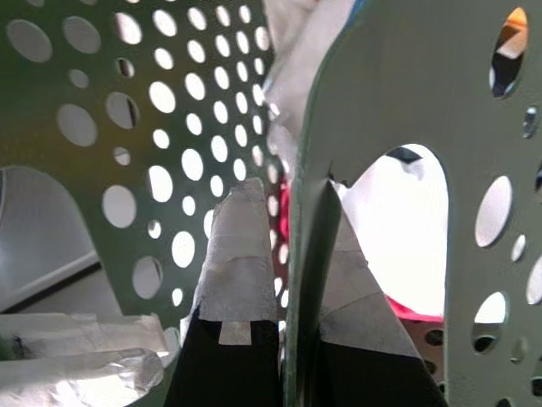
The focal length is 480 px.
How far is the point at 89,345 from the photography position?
0.144 metres

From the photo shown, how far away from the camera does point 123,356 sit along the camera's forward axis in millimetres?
141

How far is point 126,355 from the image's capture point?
0.141m

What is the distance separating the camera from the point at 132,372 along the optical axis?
139mm
